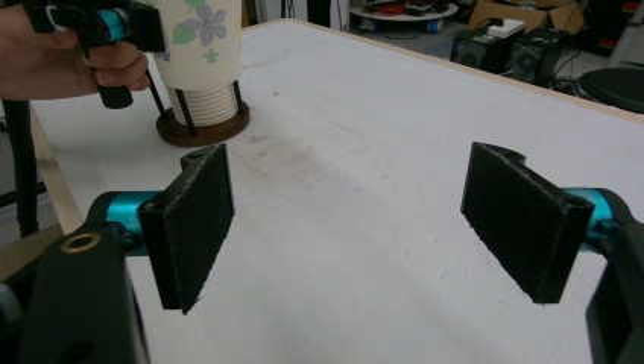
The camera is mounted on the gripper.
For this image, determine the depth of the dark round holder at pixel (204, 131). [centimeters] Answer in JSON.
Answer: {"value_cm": 36}
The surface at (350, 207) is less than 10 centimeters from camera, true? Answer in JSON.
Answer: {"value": false}
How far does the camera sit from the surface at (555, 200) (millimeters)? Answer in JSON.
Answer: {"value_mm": 70}
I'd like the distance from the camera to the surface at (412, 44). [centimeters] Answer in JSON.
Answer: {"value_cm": 269}
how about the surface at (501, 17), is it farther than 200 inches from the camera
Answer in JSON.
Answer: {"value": false}
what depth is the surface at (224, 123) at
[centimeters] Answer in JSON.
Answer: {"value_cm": 37}
